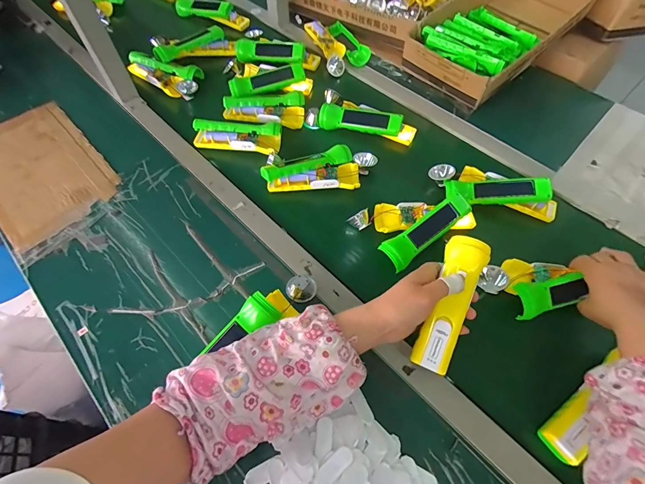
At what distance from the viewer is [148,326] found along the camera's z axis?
0.471m

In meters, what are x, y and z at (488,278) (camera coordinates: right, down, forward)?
(0.245, 0.054, 0.496)

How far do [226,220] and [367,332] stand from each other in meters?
0.309

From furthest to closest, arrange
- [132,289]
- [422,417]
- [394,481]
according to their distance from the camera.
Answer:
[132,289] > [422,417] > [394,481]

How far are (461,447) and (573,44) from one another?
0.891 metres

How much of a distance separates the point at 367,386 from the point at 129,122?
633 mm

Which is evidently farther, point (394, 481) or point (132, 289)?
point (132, 289)

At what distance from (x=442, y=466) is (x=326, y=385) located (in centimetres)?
17.9

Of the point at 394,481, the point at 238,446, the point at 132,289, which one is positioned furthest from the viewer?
the point at 132,289

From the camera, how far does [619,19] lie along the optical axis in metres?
0.741

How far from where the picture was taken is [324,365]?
34.7 centimetres

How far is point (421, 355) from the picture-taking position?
0.388 metres

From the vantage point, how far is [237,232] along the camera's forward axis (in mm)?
538

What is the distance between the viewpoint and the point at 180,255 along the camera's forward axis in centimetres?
52.8

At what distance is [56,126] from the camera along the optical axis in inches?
25.32

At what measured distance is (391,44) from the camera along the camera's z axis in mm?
792

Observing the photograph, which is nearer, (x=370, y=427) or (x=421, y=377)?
(x=370, y=427)

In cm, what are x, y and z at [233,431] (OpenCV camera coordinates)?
(-8.7, 18.4, 32.7)

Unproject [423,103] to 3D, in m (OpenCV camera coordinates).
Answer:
(0.221, -0.303, 0.739)

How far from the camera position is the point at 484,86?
653mm

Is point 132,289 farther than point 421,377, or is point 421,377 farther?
point 132,289

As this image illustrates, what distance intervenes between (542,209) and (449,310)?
312 mm

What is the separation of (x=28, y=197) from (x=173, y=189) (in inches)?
9.26
